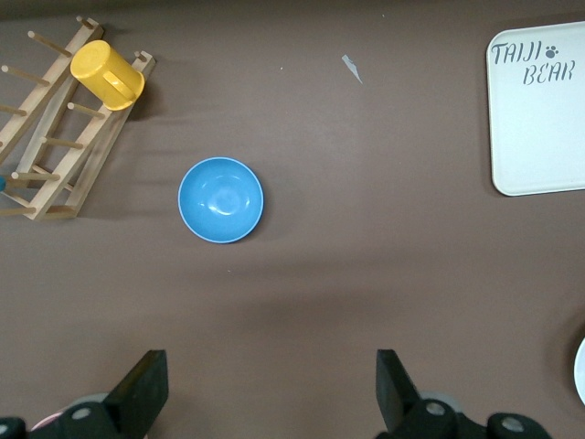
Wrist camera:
[INFO] the spot at pixel x=401, y=205 camera distance: 0.594m.
[INFO] the spot at pixel x=411, y=230 depth: 0.598m.
[INFO] range to the spot at pixel x=217, y=294: 0.616m.
[INFO] camera-to-spot at pixel x=26, y=135 distance: 0.602m.
[INFO] estimated depth of the spot at pixel x=269, y=209: 0.601m.
[INFO] estimated 3D distance, the spot at pixel x=411, y=230 to the spot at pixel x=114, y=321: 0.544m.
[INFO] Euclidean distance the spot at pixel x=269, y=209 to the spot at pixel x=26, y=135: 0.435m.
